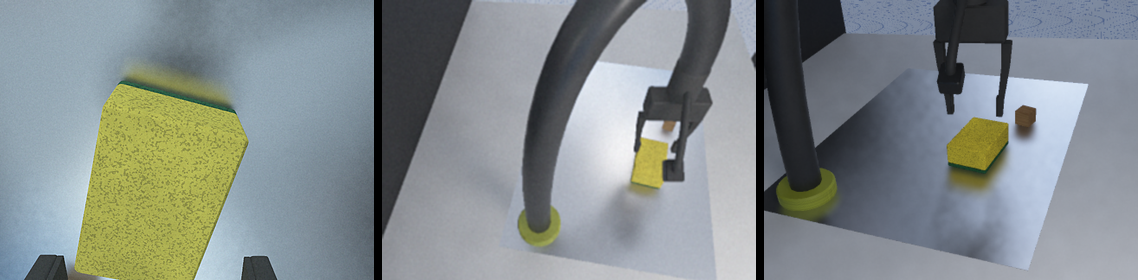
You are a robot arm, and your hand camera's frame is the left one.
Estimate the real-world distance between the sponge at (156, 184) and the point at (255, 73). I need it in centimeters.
8.1 cm.
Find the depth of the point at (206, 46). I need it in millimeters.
169 mm.
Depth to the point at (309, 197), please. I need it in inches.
8.3 in.
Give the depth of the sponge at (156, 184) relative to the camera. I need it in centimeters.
15.7 cm.
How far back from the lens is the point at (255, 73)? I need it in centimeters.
17.5 cm.
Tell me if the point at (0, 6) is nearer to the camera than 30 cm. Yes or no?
Yes.
